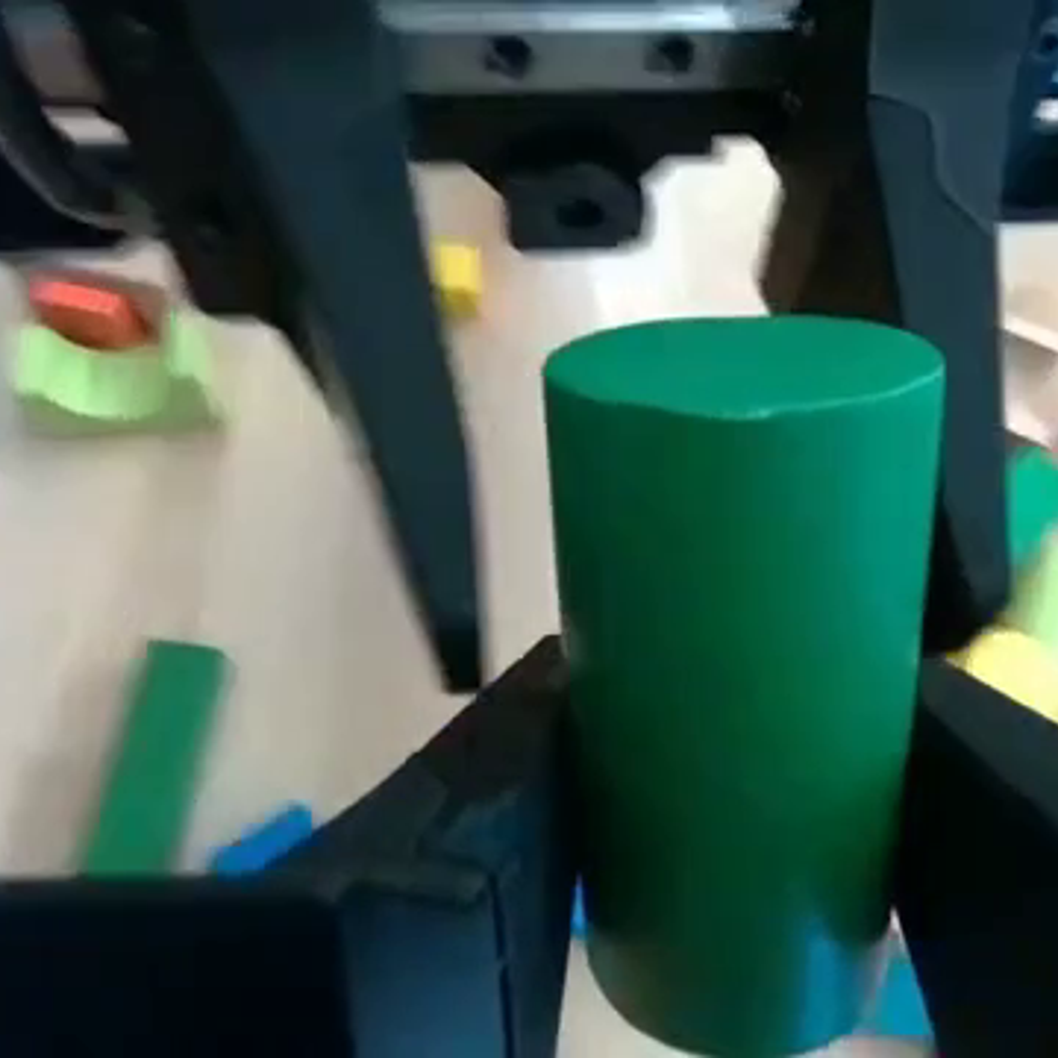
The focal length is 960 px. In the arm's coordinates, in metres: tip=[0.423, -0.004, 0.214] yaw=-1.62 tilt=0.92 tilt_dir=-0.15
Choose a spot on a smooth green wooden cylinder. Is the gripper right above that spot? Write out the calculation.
Smooth green wooden cylinder: pixel (742, 662)
Spot straight below the gripper: (704, 685)
Offset right in the image: about -0.005 m (measured parallel to the ground, though from here the point appears right of the landing spot)
Offset up in the image: about -0.012 m (measured parallel to the ground, though from here the point appears above the landing spot)
Image right, in the arm's axes = (cos(yaw), sin(yaw)) = (cos(-1.62), sin(-1.62)) = (-0.049, -0.999)
Image up, in the arm's axes = (-sin(yaw), cos(yaw)) = (0.999, -0.049)
Move = offset right * image right + offset up * image up = -0.005 * (-0.049, -0.999) + (-0.012) * (0.999, -0.049) = (-0.012, 0.006) m
Target = tip + move = (0.423, -0.004) + (-0.012, 0.006) = (0.411, 0.002) m
Length of the move = sqrt((-0.012)^2 + 0.006^2) = 0.013 m
Lined up (within 0.02 m)? 0.013 < 0.02, so yes
